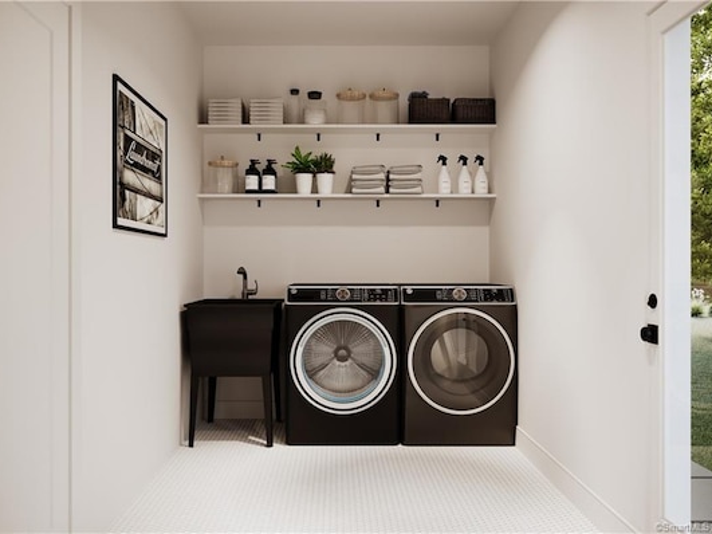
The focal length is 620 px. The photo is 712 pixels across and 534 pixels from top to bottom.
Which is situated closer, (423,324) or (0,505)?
(0,505)

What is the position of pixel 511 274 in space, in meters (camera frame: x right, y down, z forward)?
(0.95, 0.05, 3.85)

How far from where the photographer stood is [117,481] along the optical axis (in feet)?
8.42

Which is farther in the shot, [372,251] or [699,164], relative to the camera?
[372,251]

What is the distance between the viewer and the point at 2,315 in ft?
5.84

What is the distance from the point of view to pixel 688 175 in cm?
204

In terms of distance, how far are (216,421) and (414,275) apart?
67.6 inches

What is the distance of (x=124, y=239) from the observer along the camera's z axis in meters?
2.61

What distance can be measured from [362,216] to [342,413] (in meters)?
1.42

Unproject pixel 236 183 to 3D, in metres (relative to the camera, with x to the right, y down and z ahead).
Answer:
(-0.84, -0.59, 4.32)

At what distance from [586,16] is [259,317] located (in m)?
2.26

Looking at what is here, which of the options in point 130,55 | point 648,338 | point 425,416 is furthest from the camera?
point 425,416

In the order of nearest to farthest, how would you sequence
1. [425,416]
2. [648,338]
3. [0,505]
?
[0,505], [648,338], [425,416]

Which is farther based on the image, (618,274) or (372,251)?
(372,251)

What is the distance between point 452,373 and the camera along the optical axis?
3.74 meters

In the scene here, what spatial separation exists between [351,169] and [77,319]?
253 centimetres

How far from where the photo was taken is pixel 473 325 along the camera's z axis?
375 centimetres

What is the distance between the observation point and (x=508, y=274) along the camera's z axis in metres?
3.91

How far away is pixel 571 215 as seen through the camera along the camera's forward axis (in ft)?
9.35

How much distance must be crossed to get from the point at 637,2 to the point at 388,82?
2332 millimetres

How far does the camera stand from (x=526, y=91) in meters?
3.54

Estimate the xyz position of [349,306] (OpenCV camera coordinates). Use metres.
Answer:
(-0.04, 0.24, 3.74)

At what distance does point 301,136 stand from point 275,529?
2.72 m
